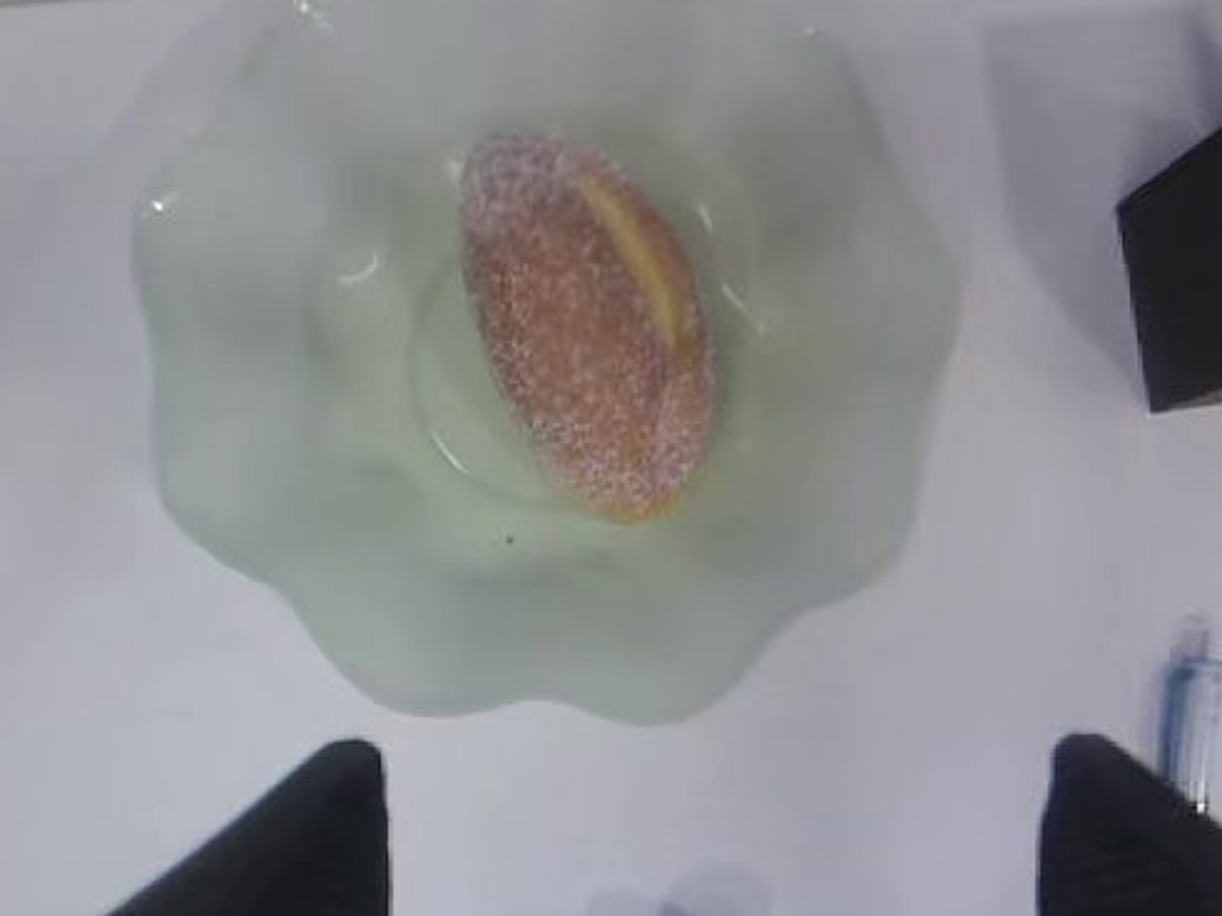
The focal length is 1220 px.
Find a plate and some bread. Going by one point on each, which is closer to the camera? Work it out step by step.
Plate: pixel (339, 449), depth ≈ 35.9 cm
Bread: pixel (578, 275), depth ≈ 31.8 cm
Comparison: 31.8 < 35.9
Closer: bread
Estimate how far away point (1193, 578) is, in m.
0.40
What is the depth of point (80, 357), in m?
0.36
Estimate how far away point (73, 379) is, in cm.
36.3
